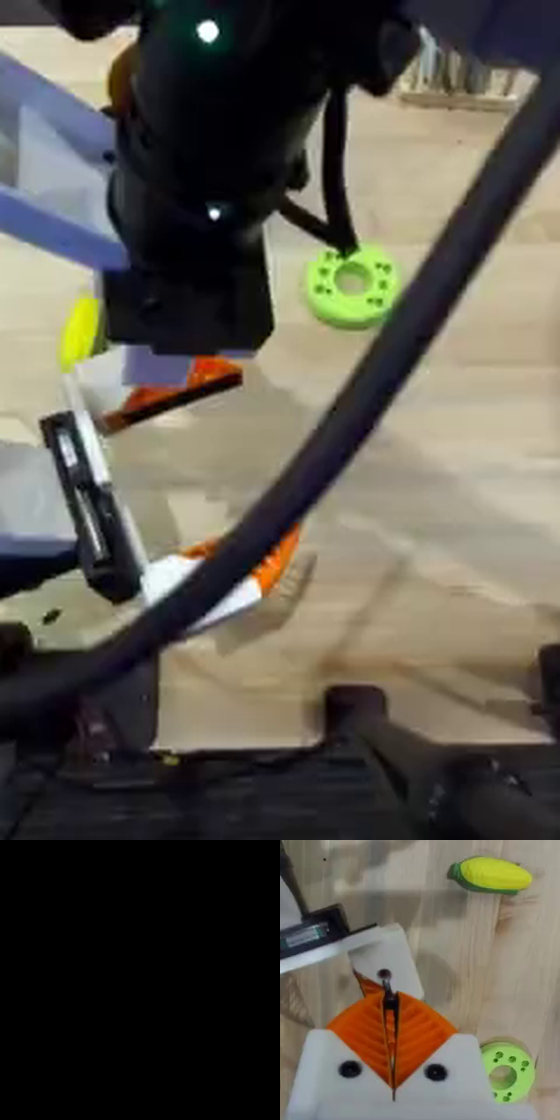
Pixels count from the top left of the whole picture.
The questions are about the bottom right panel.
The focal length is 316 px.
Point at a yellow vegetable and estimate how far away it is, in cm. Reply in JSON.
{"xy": [489, 874], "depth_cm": 33.6}
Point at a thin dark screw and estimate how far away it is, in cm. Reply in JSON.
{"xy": [384, 975], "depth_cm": 21.5}
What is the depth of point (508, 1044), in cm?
41.2
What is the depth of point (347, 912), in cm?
37.4
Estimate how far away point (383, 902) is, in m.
0.372
